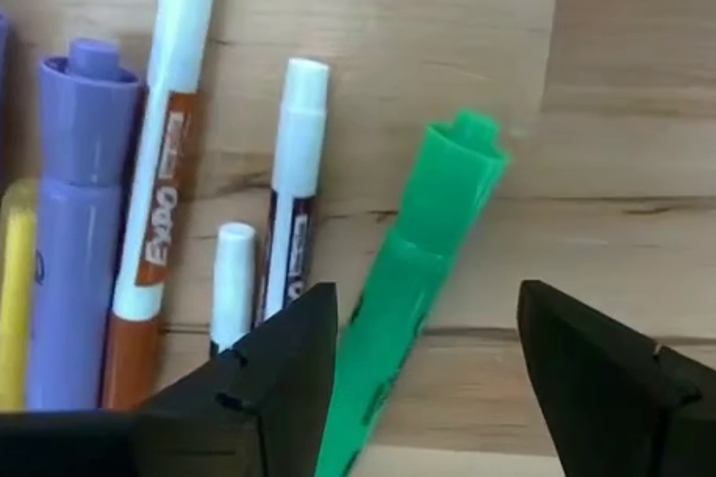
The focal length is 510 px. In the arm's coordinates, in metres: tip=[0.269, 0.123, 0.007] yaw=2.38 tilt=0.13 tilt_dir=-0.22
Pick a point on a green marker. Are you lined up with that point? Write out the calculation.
Green marker: pixel (416, 268)
Going straight down, the gripper lands at: (433, 286)
Gap right in the image ≈ -0.004 m
Gap up in the image ≈ 0.004 m
Image right, in the arm's axes = (cos(yaw), sin(yaw)) = (cos(2.38), sin(2.38)) = (-0.724, 0.690)
Image up, in the arm's axes = (-sin(yaw), cos(yaw)) = (-0.690, -0.724)
Move = gap right * image right + gap up * image up = -0.004 * (-0.724, 0.690) + 0.004 * (-0.690, -0.724) = (0.000, -0.006) m
Goal = tip + move = (0.269, 0.123) + (0.000, -0.006) = (0.269, 0.117) m
Length of the move = sqrt(0.000^2 + (-0.006)^2) = 0.006 m
Lined up (within 0.02 m)? 0.006 < 0.02, so yes
